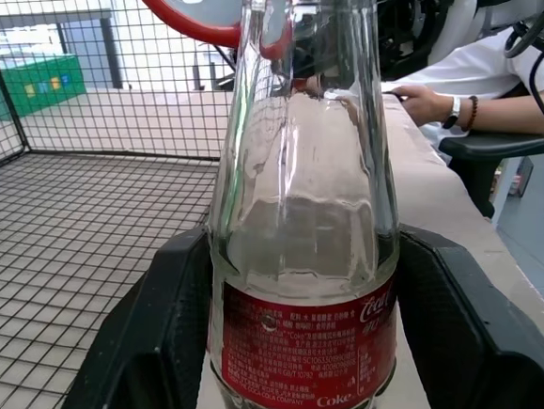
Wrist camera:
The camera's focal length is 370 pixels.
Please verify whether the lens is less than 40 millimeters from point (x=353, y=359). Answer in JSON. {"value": false}
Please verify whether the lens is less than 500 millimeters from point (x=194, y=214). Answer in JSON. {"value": true}
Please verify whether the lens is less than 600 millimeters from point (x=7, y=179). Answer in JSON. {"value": true}
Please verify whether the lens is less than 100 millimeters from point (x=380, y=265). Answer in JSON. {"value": true}
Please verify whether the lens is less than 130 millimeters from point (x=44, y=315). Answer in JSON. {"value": false}
